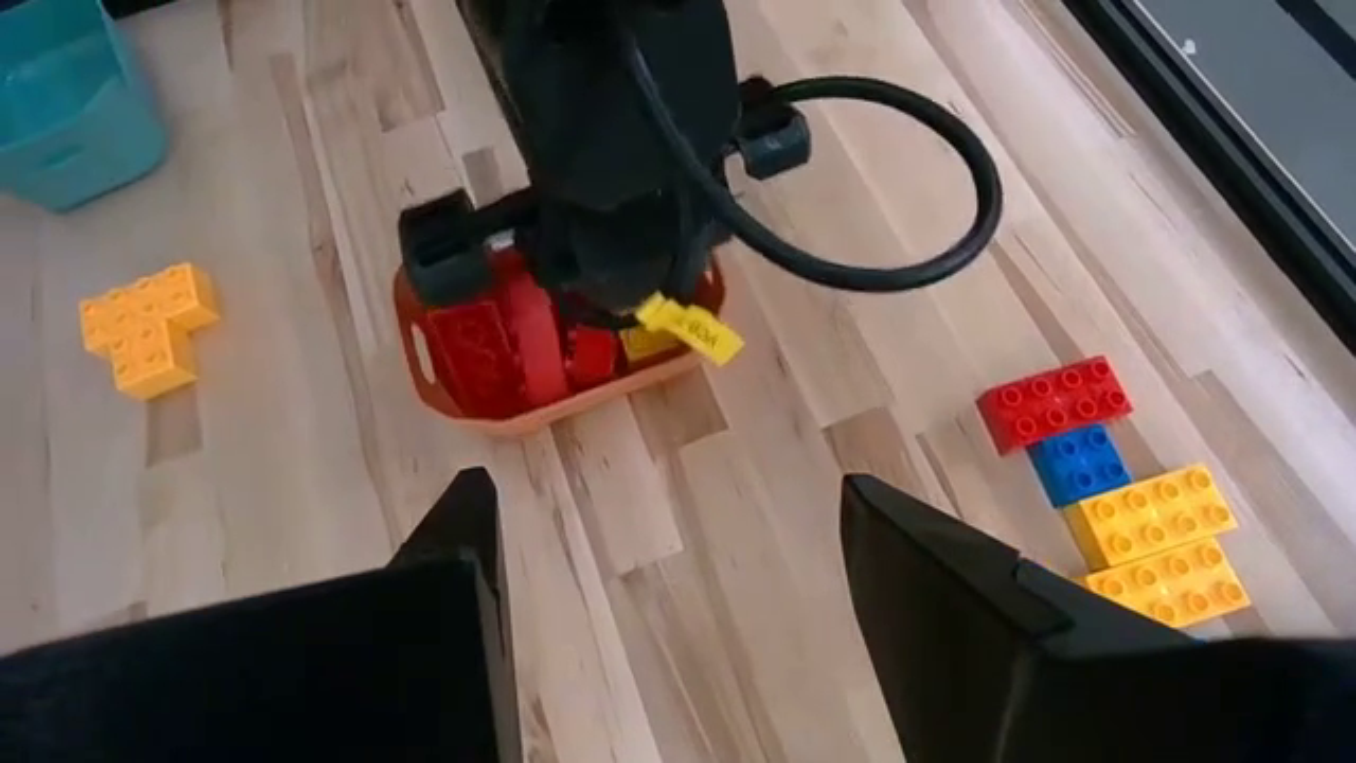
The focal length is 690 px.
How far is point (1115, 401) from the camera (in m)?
0.337
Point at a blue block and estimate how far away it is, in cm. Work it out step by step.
Pixel: (1075, 458)
Edge pixels: (1041, 477), (1117, 451)
Span in the image = √((1117 − 1041)² + (477 − 451)²) = 80 px
Real span ≈ 3.7 cm
Depth = focal length × real span ÷ span in the image = 690 × 3.7 ÷ 80 = 31.9 cm
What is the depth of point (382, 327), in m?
0.393
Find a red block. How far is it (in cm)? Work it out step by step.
Pixel: (1066, 399)
Edge pixels: (986, 424), (1118, 383)
Span in the image = √((1118 − 986)² + (424 − 383)²) = 138 px
Real span ≈ 6.7 cm
Depth = focal length × real span ÷ span in the image = 690 × 6.7 ÷ 138 = 33.5 cm
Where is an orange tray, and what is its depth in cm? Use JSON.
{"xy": [657, 369], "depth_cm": 34.7}
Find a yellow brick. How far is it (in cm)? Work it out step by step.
Pixel: (1166, 511)
Edge pixels: (1076, 539), (1222, 494)
Span in the image = √((1222 − 1076)² + (539 − 494)²) = 153 px
Real span ≈ 6.9 cm
Depth = focal length × real span ÷ span in the image = 690 × 6.9 ÷ 153 = 31.1 cm
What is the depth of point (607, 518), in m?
0.349
